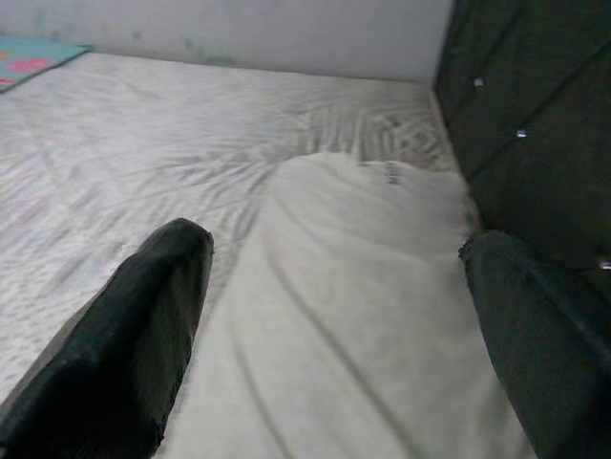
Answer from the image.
What's nearer the camera in this picture, the surface at (597,198) or the surface at (294,353)?
Answer:
The surface at (294,353).
What's nearer the camera in this picture, the surface at (368,420) or the surface at (417,318)?
Answer:
The surface at (368,420).
What's nearer the camera in this picture, the surface at (348,113) or the surface at (195,142)?
Answer:
The surface at (195,142).
